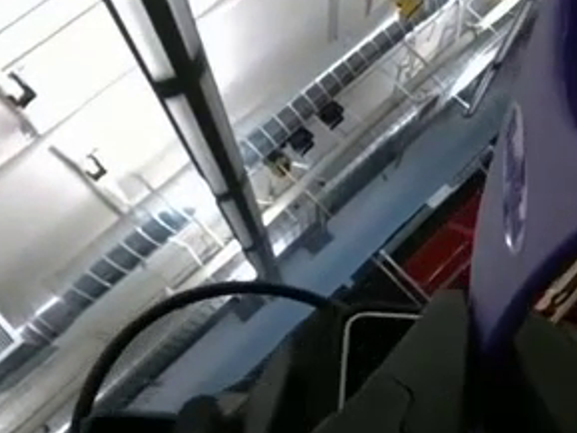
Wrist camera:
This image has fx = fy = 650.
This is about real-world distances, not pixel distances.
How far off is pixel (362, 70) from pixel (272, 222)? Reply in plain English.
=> About 4.2 feet apart.
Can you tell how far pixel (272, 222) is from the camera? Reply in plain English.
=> It's roughly 15.9 feet from the lens.
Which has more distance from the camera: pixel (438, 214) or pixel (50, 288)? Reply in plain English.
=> It would be pixel (438, 214).
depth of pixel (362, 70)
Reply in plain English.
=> I'd say 14.9 feet.
